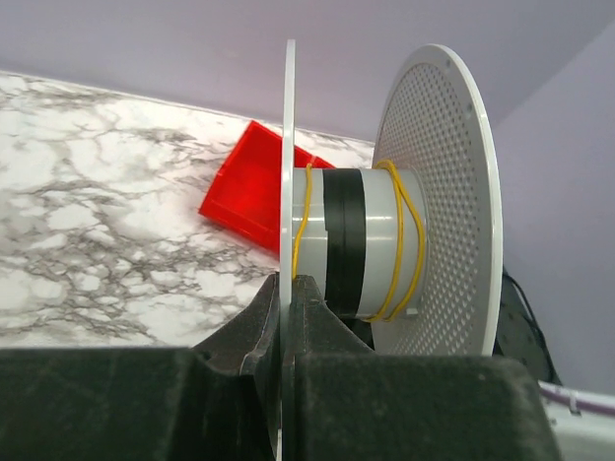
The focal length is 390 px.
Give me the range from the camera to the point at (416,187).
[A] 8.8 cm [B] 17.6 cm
B
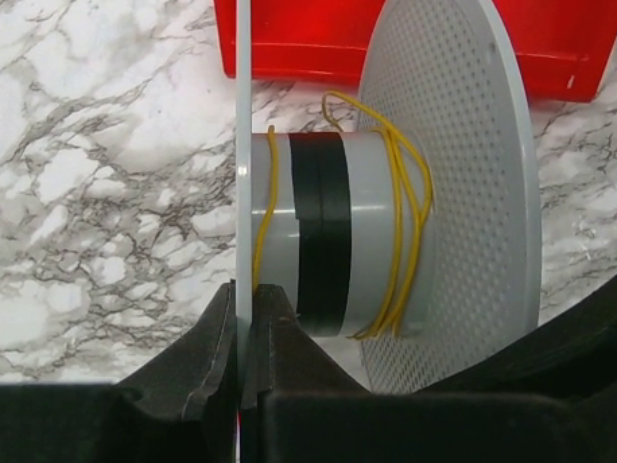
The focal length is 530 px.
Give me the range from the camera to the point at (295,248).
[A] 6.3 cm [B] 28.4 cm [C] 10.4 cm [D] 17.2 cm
D
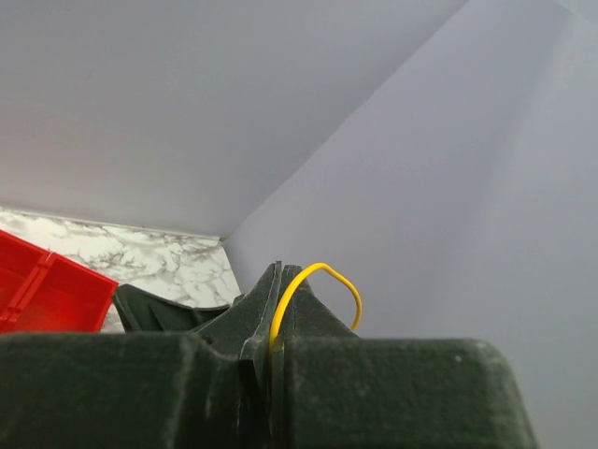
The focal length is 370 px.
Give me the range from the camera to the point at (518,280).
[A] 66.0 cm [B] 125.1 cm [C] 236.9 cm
A
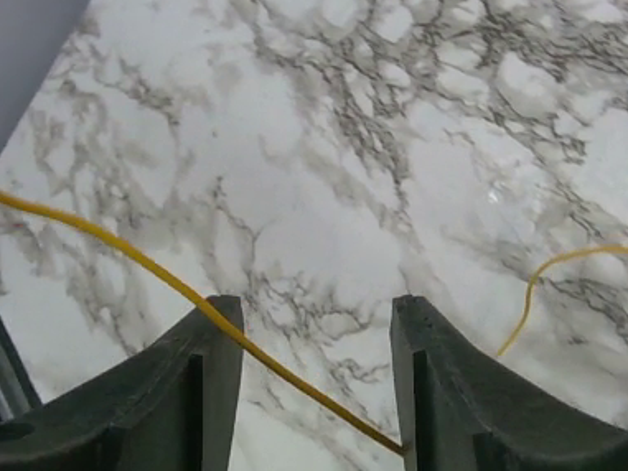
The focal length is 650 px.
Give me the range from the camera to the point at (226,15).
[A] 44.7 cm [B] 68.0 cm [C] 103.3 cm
A
